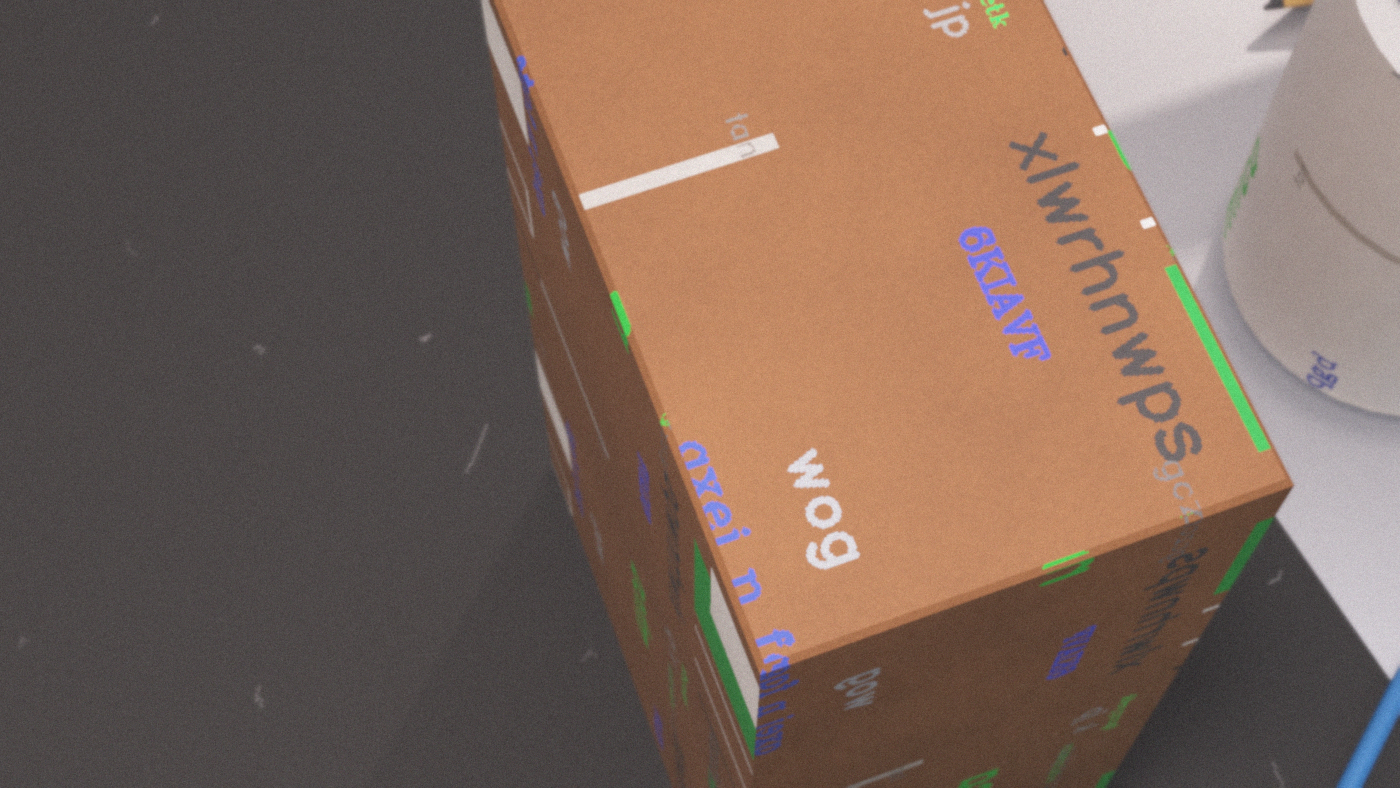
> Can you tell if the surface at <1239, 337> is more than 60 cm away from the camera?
nope
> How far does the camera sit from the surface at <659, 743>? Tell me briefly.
Maybe 39.7 cm.
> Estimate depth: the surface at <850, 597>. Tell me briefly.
Looks like 24.3 cm.
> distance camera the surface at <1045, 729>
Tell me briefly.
Approximately 31.3 cm.
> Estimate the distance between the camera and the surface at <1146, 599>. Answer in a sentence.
The depth is 27.0 cm.
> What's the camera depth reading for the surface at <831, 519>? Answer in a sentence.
It's roughly 24.7 cm from the lens.
